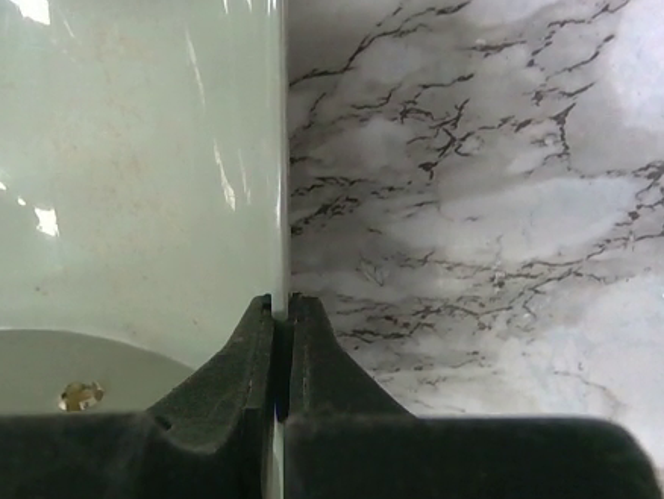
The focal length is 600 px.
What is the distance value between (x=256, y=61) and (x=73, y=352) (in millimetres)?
145

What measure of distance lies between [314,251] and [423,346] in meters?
0.05

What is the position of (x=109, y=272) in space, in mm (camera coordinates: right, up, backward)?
(-91, -9, -242)

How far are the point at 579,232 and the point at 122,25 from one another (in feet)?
0.54

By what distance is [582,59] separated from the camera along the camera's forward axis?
16.4cm

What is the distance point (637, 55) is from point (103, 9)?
0.547 ft

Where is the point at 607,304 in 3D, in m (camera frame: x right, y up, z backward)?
(0.085, -0.017, -0.184)

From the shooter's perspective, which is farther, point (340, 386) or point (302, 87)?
point (302, 87)

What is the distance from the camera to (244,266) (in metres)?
0.22

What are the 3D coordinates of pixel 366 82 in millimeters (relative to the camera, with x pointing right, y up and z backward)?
(11, 53, -189)

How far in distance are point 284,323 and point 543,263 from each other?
0.323 ft

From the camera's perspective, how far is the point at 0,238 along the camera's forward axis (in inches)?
9.82

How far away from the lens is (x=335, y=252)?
0.702 ft

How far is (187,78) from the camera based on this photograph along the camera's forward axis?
0.20 m

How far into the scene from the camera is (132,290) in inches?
9.47

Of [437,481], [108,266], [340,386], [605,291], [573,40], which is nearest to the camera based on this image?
[437,481]

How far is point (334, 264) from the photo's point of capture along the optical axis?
0.709ft

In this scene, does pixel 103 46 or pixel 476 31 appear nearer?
pixel 476 31

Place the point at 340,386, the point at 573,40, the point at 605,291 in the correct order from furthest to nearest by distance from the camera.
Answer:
the point at 605,291 > the point at 573,40 > the point at 340,386

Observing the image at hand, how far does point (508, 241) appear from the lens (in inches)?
7.45

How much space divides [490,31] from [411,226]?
66 mm

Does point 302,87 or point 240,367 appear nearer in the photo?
point 240,367

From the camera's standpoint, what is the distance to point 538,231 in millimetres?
185
